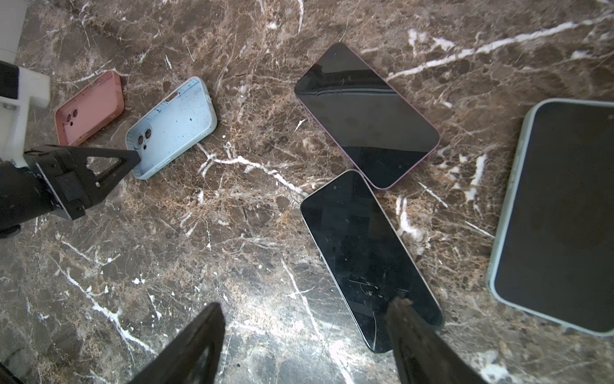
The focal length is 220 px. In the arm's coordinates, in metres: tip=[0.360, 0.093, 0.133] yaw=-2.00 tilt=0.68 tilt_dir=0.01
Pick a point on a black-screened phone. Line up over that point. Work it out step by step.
Black-screened phone: pixel (368, 253)
Spot straight below the gripper: (343, 265)
Offset right in the image ≈ 0.022 m
Offset up in the image ≈ 0.011 m
Image right, in the arm's axes = (cos(yaw), sin(yaw)) = (cos(-2.00), sin(-2.00)) = (-0.416, -0.909)
Image up, in the arm's axes = (-sin(yaw), cos(yaw)) = (0.909, -0.416)
Move = offset right × image right + offset up × image up = 0.022 × (-0.416, -0.909) + 0.011 × (0.909, -0.416) = (0.001, -0.025) m
Target = tip + move = (0.360, 0.093) + (0.001, -0.025) = (0.361, 0.068) m
Distance to move = √(0.001² + (-0.025)²) = 0.025 m
Already lined up (within 0.02 m)? 0.025 ≥ 0.02, so no
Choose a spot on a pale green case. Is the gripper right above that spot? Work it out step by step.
Pale green case: pixel (558, 213)
Spot straight below the gripper: (343, 265)
Offset right in the image ≈ 0.159 m
Offset up in the image ≈ 0.043 m
Image right, in the arm's axes = (cos(yaw), sin(yaw)) = (cos(-2.00), sin(-2.00)) = (-0.416, -0.909)
Image up, in the arm's axes = (-sin(yaw), cos(yaw)) = (0.909, -0.416)
Move = offset right × image right + offset up × image up = 0.159 × (-0.416, -0.909) + 0.043 × (0.909, -0.416) = (-0.027, -0.162) m
Target = tip + move = (0.360, 0.093) + (-0.027, -0.162) = (0.333, -0.069) m
Distance to move = √((-0.027)² + (-0.162)²) = 0.164 m
Lined up (within 0.02 m)? 0.164 ≥ 0.02, so no
